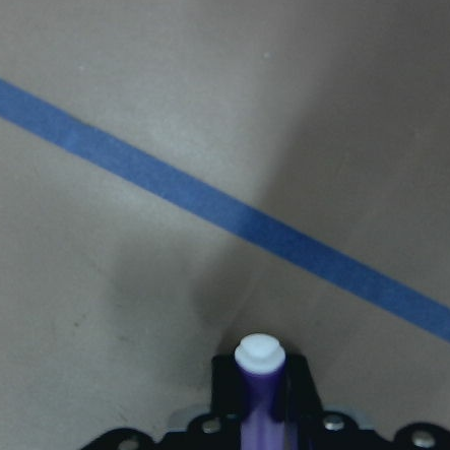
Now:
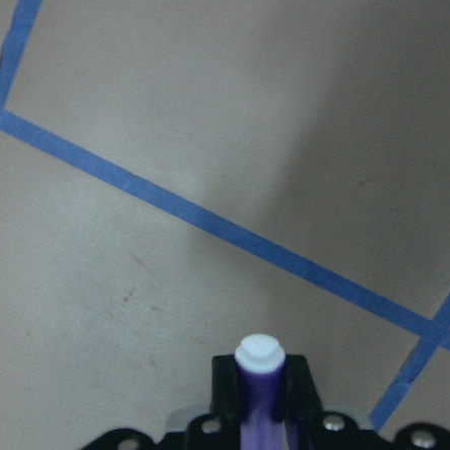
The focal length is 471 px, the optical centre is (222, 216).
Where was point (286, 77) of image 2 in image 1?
out of view
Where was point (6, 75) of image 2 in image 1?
out of view
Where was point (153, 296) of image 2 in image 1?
[121, 319]
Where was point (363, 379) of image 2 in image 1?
hidden
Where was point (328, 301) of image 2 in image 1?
[399, 332]
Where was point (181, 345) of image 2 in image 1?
[165, 393]
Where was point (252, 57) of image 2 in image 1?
out of view
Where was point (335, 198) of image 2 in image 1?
[425, 168]
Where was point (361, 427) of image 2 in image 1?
on the gripper
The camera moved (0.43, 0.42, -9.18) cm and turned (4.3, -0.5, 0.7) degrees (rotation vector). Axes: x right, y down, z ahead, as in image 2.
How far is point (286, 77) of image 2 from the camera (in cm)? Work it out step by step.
Same point in image 1: out of view, so can't triangulate
Depth ≈ 21.4 cm
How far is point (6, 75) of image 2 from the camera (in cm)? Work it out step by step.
Same point in image 1: out of view, so can't triangulate
Depth ≈ 22.0 cm
